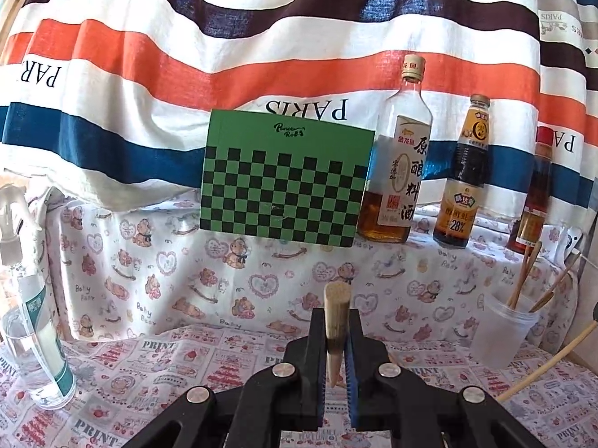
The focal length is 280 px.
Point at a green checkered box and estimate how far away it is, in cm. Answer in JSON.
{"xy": [283, 184], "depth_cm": 27.6}
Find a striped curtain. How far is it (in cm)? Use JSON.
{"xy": [243, 36], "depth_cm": 30.0}
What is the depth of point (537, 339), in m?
0.418
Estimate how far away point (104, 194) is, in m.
0.261
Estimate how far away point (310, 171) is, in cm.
27.4
